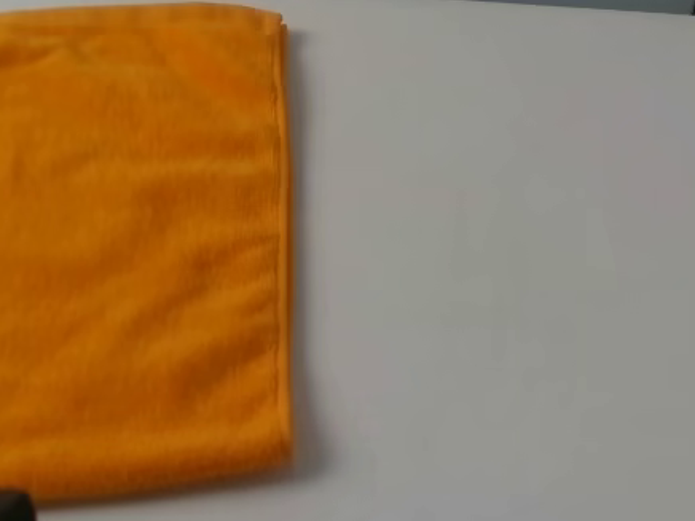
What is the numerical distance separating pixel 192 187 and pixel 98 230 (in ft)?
0.173

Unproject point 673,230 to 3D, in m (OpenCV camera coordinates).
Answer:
(0.165, -0.015, 0.489)

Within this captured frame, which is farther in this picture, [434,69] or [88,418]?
[434,69]

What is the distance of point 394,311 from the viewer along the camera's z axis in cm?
45.3

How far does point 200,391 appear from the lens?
0.420 m

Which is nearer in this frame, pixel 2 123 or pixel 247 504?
pixel 247 504

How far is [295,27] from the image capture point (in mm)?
600

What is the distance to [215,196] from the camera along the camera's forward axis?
0.504 meters

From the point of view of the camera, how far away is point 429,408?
41.9 centimetres

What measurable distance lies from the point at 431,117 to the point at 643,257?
143 mm

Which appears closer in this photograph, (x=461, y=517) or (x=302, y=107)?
(x=461, y=517)

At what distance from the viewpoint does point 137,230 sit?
0.487 meters

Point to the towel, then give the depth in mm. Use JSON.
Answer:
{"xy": [66, 241], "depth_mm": 483}

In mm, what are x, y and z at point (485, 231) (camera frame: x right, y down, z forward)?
(69, -14, 486)

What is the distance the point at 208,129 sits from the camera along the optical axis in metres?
0.541

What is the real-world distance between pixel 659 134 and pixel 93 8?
34.8 cm

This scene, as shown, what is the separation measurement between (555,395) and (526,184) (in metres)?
0.132

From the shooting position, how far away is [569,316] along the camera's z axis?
45.2 centimetres
